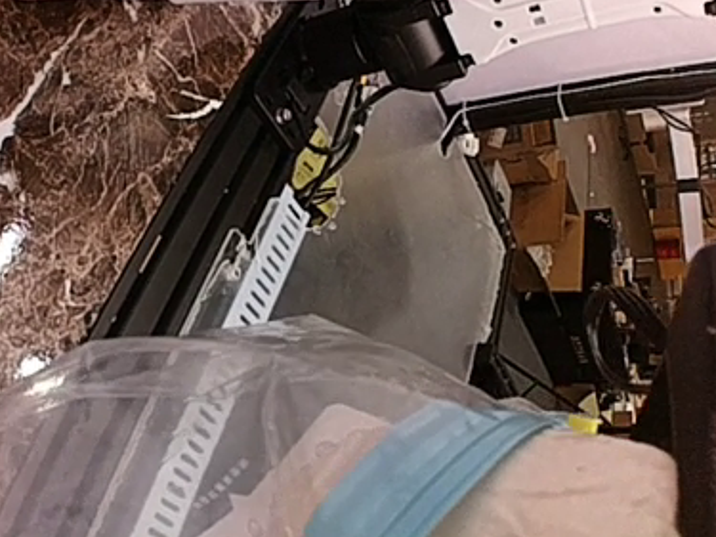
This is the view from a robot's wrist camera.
How much distance separates the camera from the spot at [247, 6]?
Options: 753 millimeters | 1147 millimeters | 324 millimeters | 494 millimeters
494 millimeters
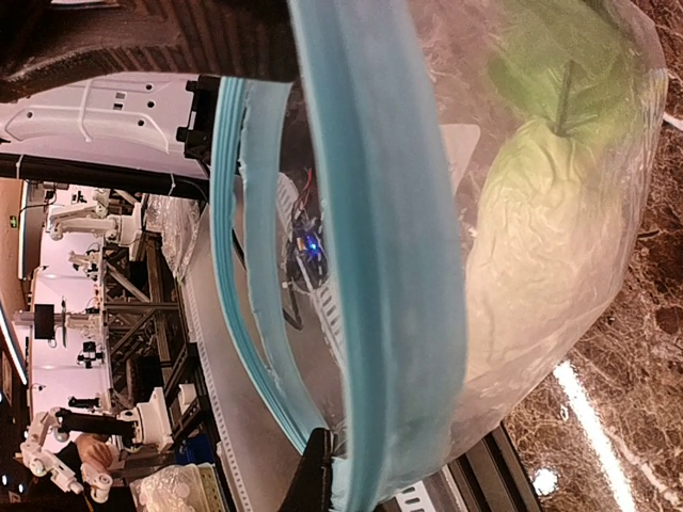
How much distance separates the camera from the spot at [247, 379]?
Options: 276 millimeters | 494 millimeters
494 millimeters
